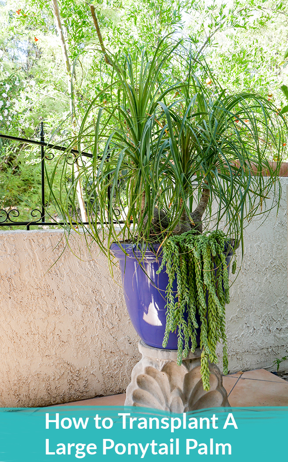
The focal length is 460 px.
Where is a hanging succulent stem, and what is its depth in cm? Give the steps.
Pixel: (197, 295)
Opposite edges: (192, 230), (205, 389)
Size in the image = sqrt((205 - 192)**2 + (389 - 230)**2) = 160 px
Real size ~ 61.9 cm
Distance from the camera = focal length * real size / size in the image = 460 * 61.9 / 160 = 178.0 cm
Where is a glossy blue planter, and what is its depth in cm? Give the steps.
Pixel: (146, 292)
Opposite edges: (133, 244), (161, 348)
Size in the image = sqrt((161 - 133)**2 + (348 - 244)**2) = 108 px
Real size ~ 43.0 cm
Distance from the camera = focal length * real size / size in the image = 460 * 43.0 / 108 = 183.1 cm
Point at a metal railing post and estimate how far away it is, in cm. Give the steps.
Pixel: (42, 174)
Opposite edges: (42, 122), (43, 222)
Size in the image = sqrt((43 - 42)**2 + (222 - 122)**2) = 100 px
Real size ~ 54.7 cm
Distance from the camera = focal length * real size / size in the image = 460 * 54.7 / 100 = 251.6 cm
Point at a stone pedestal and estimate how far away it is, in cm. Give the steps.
Pixel: (173, 382)
Opposite edges: (132, 375), (226, 393)
Size in the image = sqrt((226 - 132)**2 + (393 - 375)**2) = 96 px
Real size ~ 39.3 cm
Distance from the camera = focal length * real size / size in the image = 460 * 39.3 / 96 = 188.3 cm
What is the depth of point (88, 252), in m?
2.460
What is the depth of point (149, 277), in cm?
182.8
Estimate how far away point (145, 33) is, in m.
3.560
